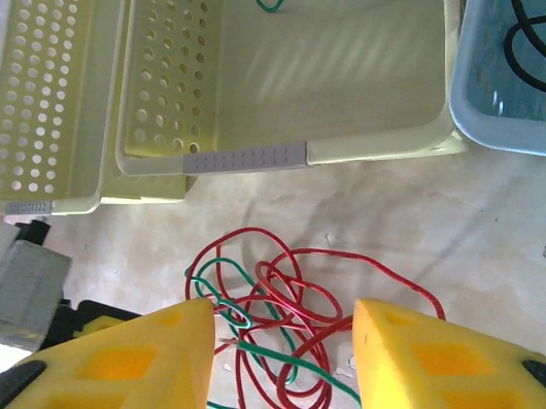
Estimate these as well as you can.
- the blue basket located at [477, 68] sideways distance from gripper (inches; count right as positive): 3
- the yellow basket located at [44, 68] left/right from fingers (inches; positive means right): -10
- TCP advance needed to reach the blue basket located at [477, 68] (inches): 3
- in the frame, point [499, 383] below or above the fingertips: below
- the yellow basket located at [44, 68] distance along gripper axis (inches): 14
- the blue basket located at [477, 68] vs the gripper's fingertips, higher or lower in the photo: higher
